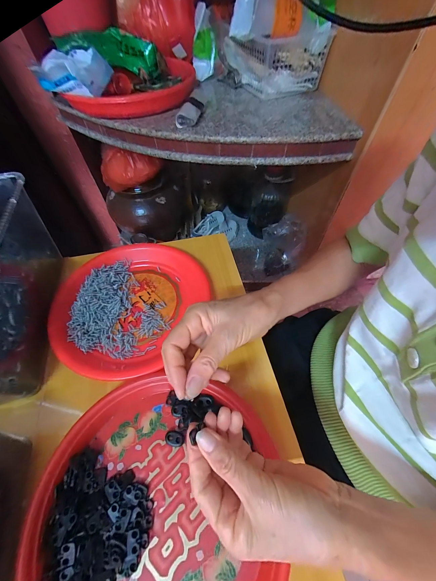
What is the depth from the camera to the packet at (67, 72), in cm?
50.0
